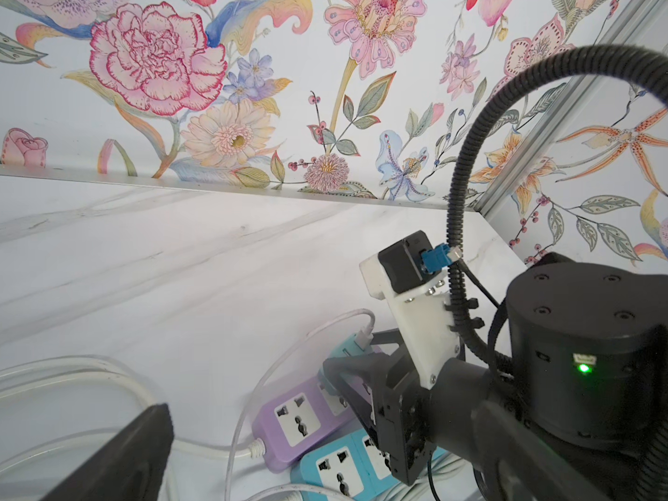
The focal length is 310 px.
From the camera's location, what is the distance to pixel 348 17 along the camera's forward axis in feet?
1.427

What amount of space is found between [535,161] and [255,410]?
0.781 metres

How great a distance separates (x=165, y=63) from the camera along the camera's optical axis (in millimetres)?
397

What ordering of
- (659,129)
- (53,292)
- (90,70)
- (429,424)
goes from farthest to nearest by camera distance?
(659,129)
(90,70)
(53,292)
(429,424)

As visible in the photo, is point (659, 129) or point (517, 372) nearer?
point (517, 372)

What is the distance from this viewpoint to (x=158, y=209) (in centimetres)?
42.8

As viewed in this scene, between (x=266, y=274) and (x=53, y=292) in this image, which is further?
(x=266, y=274)

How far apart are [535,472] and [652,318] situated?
0.302 ft

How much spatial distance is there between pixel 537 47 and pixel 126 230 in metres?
0.734

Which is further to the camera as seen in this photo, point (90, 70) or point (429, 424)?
point (90, 70)

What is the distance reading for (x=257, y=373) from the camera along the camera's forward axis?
329 mm

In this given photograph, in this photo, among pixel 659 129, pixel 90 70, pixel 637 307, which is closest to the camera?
pixel 637 307

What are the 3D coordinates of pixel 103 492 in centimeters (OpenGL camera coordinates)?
(-5.0, -4.9, -6.7)

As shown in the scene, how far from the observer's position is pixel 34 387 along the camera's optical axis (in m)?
0.250

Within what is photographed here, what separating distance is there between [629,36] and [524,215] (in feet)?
1.159

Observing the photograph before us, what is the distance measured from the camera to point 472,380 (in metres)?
0.201

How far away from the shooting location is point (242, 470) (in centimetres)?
26.9

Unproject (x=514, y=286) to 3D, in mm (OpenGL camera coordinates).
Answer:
(86, -16, -154)

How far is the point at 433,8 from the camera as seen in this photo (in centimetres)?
46.8

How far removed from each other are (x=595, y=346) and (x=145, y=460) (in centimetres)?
15.4

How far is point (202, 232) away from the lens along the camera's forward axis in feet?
1.411

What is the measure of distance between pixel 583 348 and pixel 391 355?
0.125 meters

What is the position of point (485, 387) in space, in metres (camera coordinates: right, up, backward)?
(0.090, -0.077, -0.193)
